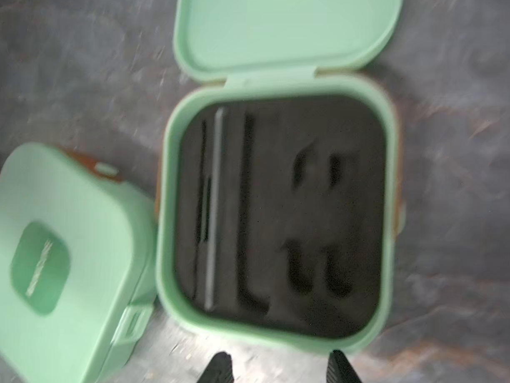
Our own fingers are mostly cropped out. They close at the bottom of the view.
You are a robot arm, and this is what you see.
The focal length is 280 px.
What lateral correction lines the TCP up with the mint-green rounded-square plastic case at 60,282 (centimeters)? A rough figure will do. Answer in JSON. Positive means left.
Answer:
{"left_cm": 12}
what's the forward distance to the mint-green rounded-square plastic case at 60,282 from the fingertips along the tool axis
Measure in centimeters. A rough figure will do. Answer in JSON.
Answer:
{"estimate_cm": 5}
